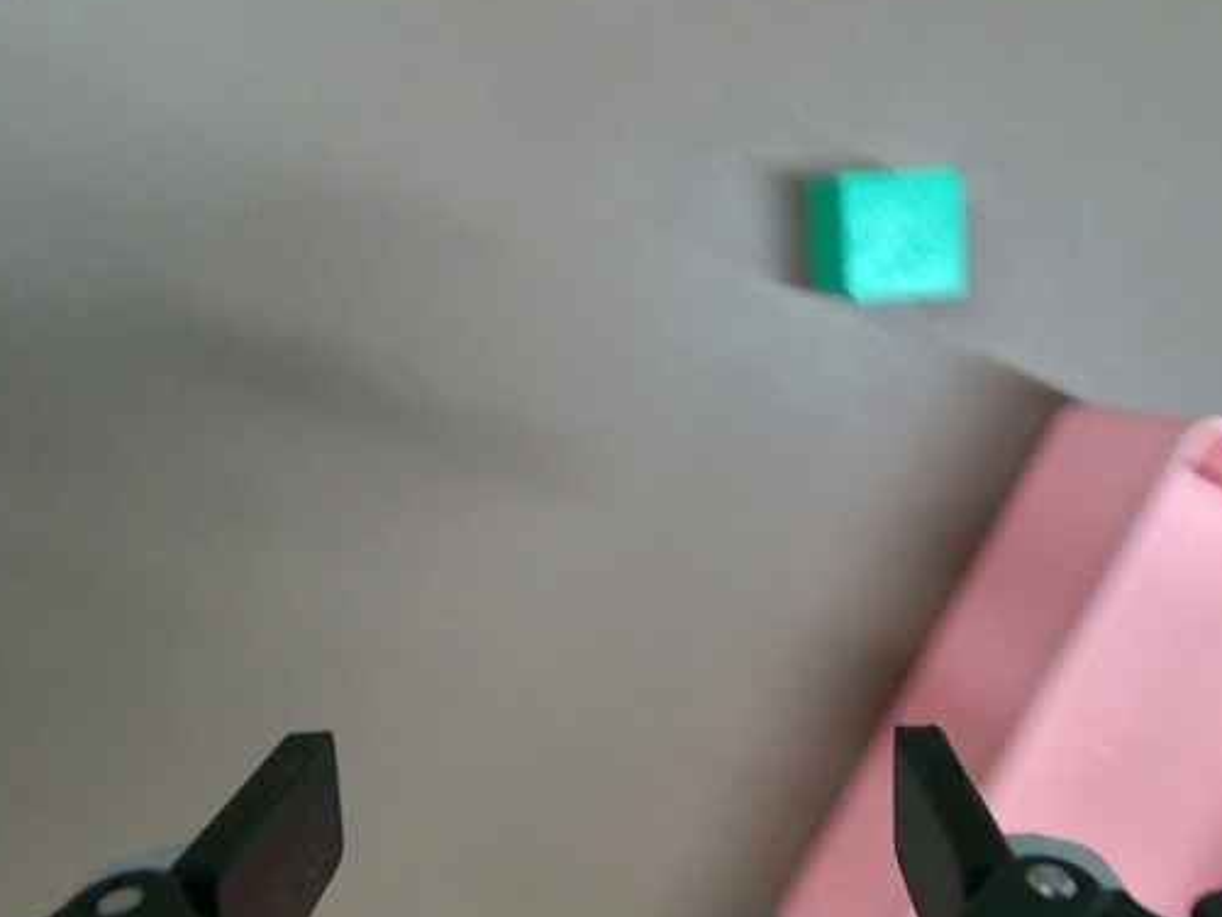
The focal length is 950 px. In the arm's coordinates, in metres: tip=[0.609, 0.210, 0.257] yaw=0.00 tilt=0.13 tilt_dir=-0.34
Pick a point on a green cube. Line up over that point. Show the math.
Green cube: at (886, 230)
Spot straight below the gripper: (575, 445)
Offset right in the picture: about 0.121 m
Offset up in the picture: about 0.090 m
Picture right, in the arm's axes = (cos(yaw), sin(yaw)) = (cos(0.00), sin(0.00)) = (1.000, 0.000)
Picture up, in the arm's axes = (-sin(yaw), cos(yaw)) = (0.000, 1.000)
Move = offset right * picture right + offset up * picture up = 0.121 * (1.000, 0.000) + 0.090 * (0.000, 1.000) = (0.121, 0.090) m
Target = tip + move = (0.609, 0.210) + (0.121, 0.090) = (0.730, 0.300) m
Distance to move = sqrt(0.121^2 + 0.090^2) = 0.151 m
Lined up before the move (within 0.02 m)? 0.151 >= 0.02, so no
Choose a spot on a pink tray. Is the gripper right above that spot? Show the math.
Pink tray: at (1186, 674)
Spot straight below the gripper: (575, 445)
Offset right in the picture: about 0.306 m
Offset up in the picture: about -0.134 m
Picture right, in the arm's axes = (cos(yaw), sin(yaw)) = (cos(0.00), sin(0.00)) = (1.000, 0.000)
Picture up, in the arm's axes = (-sin(yaw), cos(yaw)) = (0.000, 1.000)
Move = offset right * picture right + offset up * picture up = 0.306 * (1.000, 0.000) + (-0.134) * (0.000, 1.000) = (0.306, -0.134) m
Target = tip + move = (0.609, 0.210) + (0.306, -0.134) = (0.915, 0.076) m
Distance to move = sqrt(0.306^2 + (-0.134)^2) = 0.334 m
Lined up (within 0.02 m)? 0.334 >= 0.02, so no
